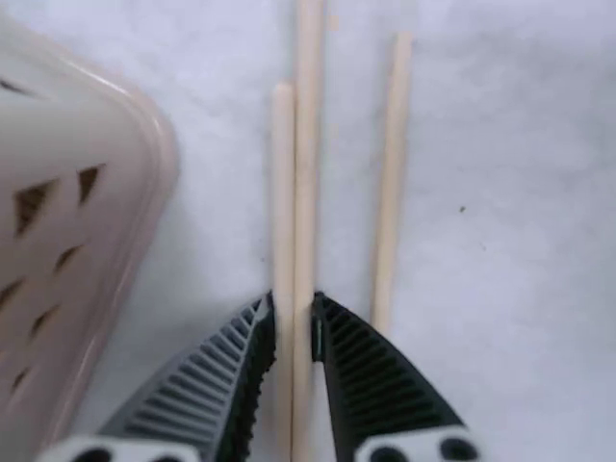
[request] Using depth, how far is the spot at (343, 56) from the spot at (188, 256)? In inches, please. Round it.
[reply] The distance is about 3 in.
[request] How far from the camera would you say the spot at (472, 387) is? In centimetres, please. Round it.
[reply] The spot at (472, 387) sits about 14 cm away.
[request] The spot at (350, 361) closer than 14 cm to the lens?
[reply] Yep
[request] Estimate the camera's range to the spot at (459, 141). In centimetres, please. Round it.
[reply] Close to 12 cm.
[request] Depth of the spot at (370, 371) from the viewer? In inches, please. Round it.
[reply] Somewhere near 4 in.
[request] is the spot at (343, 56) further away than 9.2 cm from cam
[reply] Yep
